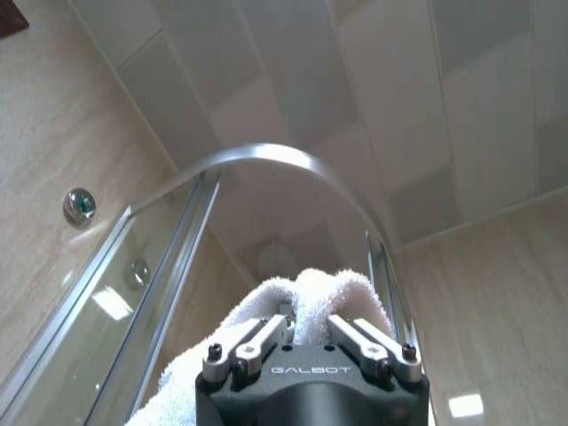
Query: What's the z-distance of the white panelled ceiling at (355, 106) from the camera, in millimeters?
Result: 1160 millimeters.
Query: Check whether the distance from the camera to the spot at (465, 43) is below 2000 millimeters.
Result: Yes.
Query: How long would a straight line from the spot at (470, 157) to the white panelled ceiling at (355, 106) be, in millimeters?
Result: 522 millimeters.
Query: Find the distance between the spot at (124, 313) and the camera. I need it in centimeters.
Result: 98.1 centimeters.
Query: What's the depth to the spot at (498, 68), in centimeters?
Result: 103.2 centimeters.
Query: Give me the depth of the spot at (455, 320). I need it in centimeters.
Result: 110.1 centimeters.
